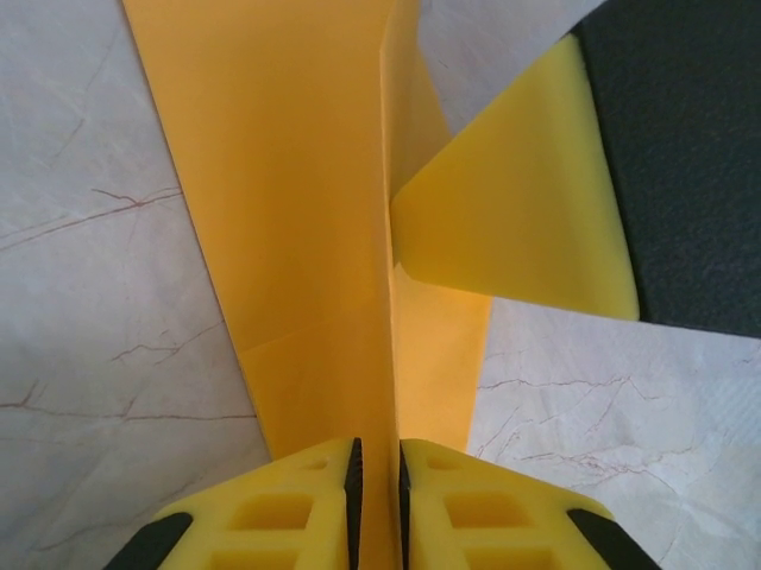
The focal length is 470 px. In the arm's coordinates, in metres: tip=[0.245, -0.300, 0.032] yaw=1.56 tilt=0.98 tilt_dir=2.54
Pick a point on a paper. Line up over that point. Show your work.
Paper: pixel (299, 214)
Spot straight below the gripper: (333, 460)
Error right in the image ~ -0.013 m
Error up in the image ~ 0.055 m
Image right, in the arm's axes = (cos(yaw), sin(yaw)) = (cos(1.56), sin(1.56)) = (0.011, 1.000)
Image up, in the arm's axes = (-sin(yaw), cos(yaw)) = (-1.000, 0.011)
Move = error right * image right + error up * image up = -0.013 * (0.011, 1.000) + 0.055 * (-1.000, 0.011) = (-0.055, -0.012) m
Goal = tip + move = (0.245, -0.300) + (-0.055, -0.012) = (0.190, -0.312) m
Distance to move = sqrt((-0.055)**2 + (-0.012)**2) = 0.056 m
Lined up before the move (within 0.02 m)? 0.056 >= 0.02, so no
